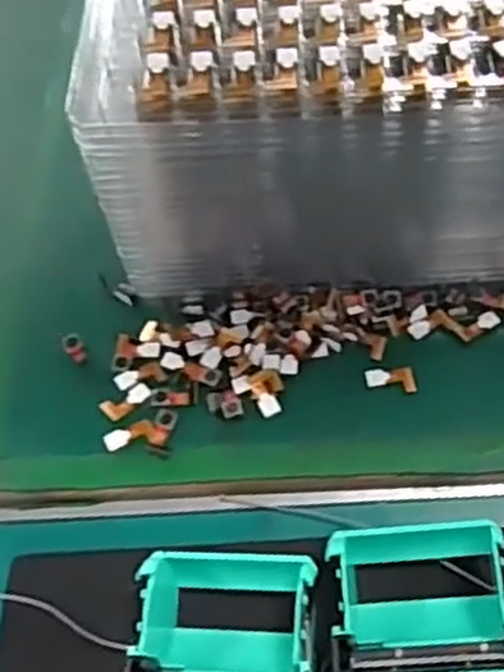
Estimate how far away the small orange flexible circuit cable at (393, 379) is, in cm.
39.5
